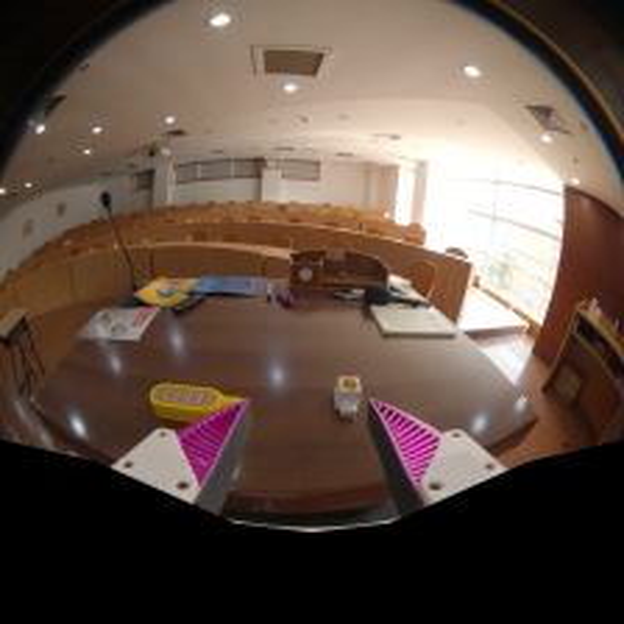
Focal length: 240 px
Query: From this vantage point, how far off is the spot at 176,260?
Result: 256 centimeters.
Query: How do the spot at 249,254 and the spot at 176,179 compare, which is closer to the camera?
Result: The spot at 249,254.
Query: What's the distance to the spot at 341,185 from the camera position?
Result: 693 centimeters.
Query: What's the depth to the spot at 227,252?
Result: 237 centimeters.
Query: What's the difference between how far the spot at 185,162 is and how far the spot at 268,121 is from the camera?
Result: 301 centimeters.
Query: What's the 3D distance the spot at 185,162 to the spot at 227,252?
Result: 595 centimeters.
